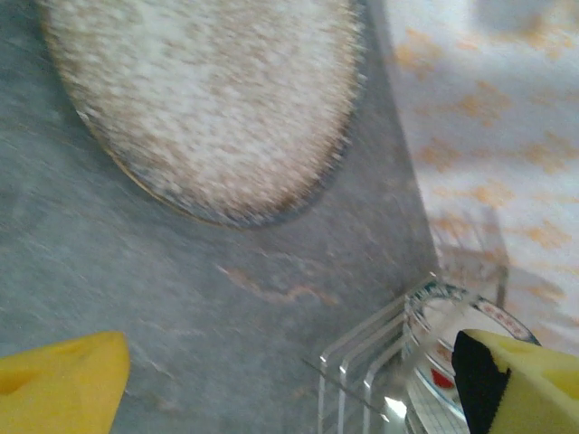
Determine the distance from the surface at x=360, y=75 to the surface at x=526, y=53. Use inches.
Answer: I get 6.3 inches.
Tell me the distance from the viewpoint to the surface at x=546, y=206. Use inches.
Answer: Depth: 17.8 inches.
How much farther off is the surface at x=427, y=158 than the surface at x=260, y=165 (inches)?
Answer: The surface at x=427, y=158 is farther by 8.9 inches.
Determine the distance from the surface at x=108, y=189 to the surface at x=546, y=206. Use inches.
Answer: 19.8 inches or so.
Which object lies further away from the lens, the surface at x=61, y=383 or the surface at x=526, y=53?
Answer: That would be the surface at x=526, y=53.
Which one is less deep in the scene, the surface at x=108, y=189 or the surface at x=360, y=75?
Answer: The surface at x=108, y=189, I think.
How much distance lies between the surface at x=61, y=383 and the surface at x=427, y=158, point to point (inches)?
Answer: I get 19.7 inches.
